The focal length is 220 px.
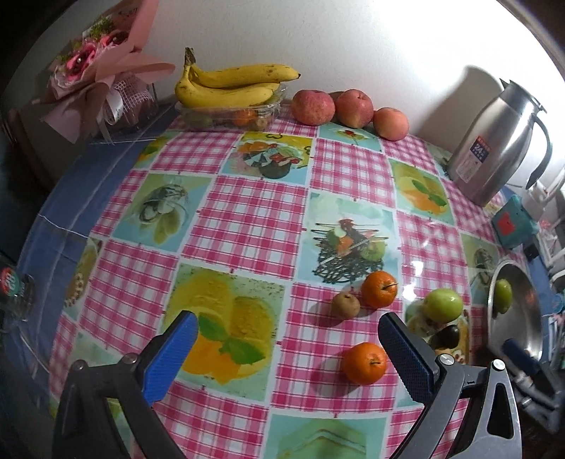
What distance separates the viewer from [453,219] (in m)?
0.272

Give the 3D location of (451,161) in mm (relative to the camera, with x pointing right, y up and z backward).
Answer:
(337, 177, -320)

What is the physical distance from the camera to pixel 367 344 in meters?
0.164

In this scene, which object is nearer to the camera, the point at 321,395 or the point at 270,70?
the point at 321,395

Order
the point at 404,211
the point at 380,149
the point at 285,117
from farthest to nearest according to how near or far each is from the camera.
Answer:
1. the point at 285,117
2. the point at 380,149
3. the point at 404,211

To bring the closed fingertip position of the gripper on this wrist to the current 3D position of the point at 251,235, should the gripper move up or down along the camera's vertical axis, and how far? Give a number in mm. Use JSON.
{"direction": "up", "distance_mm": 49}

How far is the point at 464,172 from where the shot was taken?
0.948ft

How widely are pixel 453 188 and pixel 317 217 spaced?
301 millimetres

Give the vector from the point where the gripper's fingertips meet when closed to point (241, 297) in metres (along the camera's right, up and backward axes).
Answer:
(-0.043, -0.012, -0.072)

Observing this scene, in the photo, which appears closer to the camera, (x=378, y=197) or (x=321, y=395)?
(x=321, y=395)

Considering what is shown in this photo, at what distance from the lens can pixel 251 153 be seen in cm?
29.4

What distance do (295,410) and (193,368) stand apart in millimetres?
100

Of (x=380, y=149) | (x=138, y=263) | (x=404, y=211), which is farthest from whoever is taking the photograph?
(x=380, y=149)

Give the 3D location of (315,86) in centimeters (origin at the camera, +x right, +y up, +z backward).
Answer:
(5.8, 32.5, -34.4)

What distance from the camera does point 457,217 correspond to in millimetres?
274

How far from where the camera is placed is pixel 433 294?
18.6cm

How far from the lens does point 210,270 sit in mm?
211

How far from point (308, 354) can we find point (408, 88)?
491 mm

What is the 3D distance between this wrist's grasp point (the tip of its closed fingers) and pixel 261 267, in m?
0.092

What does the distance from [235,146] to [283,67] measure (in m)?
0.172

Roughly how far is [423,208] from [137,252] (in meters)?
0.392

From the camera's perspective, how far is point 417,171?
0.313 m

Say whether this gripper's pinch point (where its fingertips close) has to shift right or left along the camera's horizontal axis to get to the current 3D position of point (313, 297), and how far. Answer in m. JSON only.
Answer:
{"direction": "right", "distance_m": 0.027}

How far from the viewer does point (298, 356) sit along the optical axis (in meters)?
0.180

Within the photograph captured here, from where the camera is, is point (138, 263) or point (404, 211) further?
point (404, 211)

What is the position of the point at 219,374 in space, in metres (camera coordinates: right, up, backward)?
(-0.061, -0.114, -0.165)

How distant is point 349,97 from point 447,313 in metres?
0.375
